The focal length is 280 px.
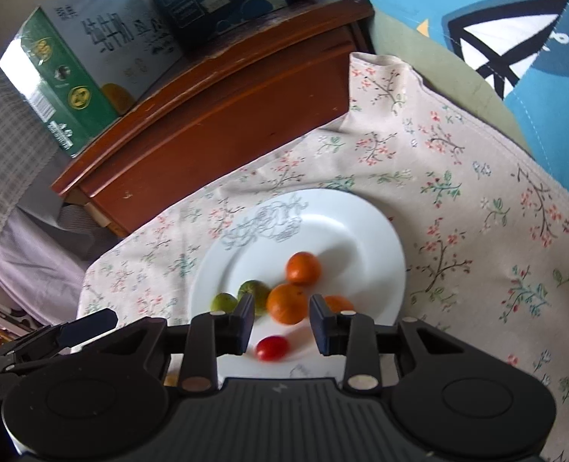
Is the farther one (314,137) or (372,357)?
(314,137)

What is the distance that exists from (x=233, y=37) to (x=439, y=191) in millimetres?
302

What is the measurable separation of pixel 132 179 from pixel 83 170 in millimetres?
75

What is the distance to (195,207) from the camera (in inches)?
14.82

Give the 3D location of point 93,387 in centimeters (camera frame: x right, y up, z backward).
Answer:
(-4.3, -3.5, -4.6)

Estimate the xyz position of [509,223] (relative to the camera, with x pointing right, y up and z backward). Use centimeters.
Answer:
(16.7, 0.7, -16.1)

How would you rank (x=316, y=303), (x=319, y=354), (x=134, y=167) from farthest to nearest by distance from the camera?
(x=134, y=167) > (x=319, y=354) > (x=316, y=303)

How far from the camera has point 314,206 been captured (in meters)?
0.281

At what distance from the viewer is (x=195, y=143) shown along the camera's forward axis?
1.107 feet

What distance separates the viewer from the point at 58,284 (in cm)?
51.1

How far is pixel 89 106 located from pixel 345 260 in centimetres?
33.1

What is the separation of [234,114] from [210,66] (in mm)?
74

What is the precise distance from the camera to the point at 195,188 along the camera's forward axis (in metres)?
0.390

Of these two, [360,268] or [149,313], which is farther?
[149,313]

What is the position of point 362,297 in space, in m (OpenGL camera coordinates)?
(0.060, -0.051, -0.208)

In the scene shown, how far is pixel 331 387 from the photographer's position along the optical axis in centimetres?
5.5

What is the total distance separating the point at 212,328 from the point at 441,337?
72mm

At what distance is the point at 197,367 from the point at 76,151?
1.226ft

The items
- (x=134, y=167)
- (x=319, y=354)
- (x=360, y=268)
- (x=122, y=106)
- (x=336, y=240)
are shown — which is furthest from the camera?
(x=134, y=167)

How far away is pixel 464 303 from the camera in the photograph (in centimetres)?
17.1

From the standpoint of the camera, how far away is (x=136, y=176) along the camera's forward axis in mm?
350

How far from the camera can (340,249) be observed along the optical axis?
0.246m

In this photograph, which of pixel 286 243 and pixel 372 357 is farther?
pixel 286 243
